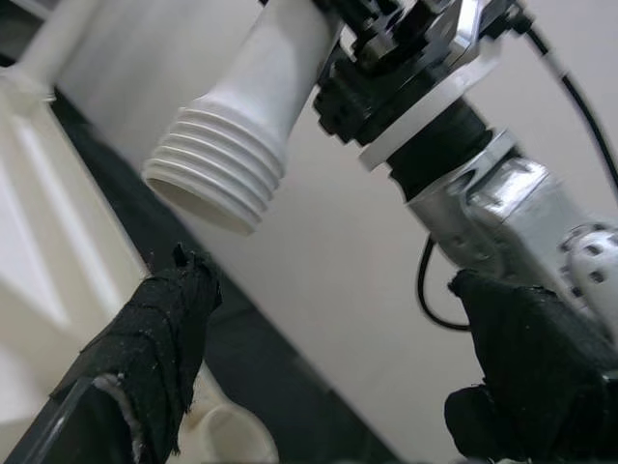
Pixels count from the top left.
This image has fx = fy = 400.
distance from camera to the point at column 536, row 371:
7 cm.
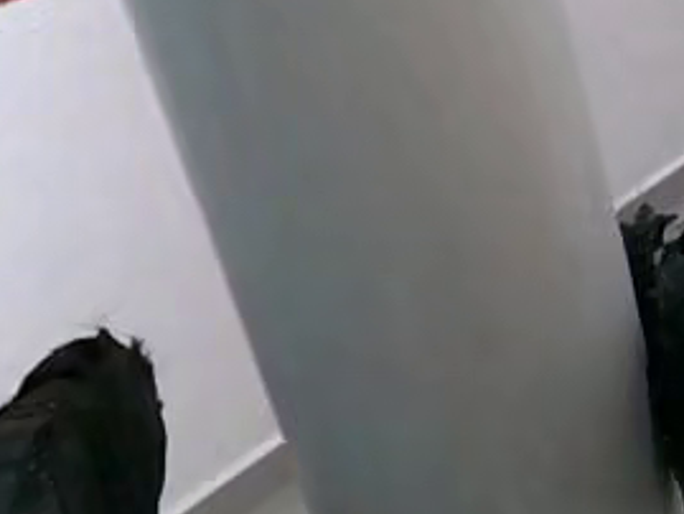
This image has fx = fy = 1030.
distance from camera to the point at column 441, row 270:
8 cm.
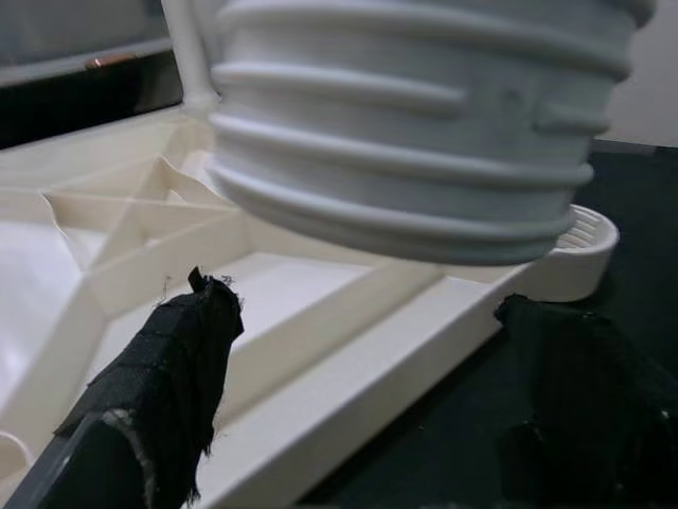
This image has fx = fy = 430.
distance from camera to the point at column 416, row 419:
15 cm.
